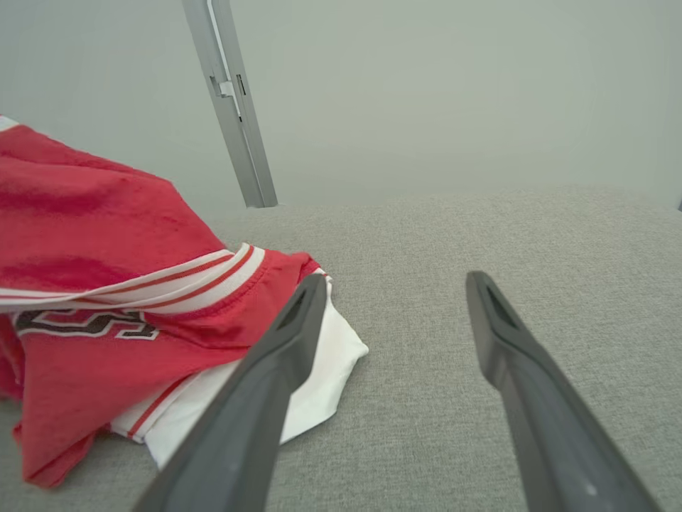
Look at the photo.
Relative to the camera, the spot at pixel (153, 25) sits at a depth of 25 inches.
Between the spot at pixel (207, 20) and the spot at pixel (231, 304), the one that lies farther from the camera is the spot at pixel (207, 20).
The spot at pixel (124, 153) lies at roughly 30 inches from the camera.
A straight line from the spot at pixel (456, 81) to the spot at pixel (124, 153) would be 27 inches long.
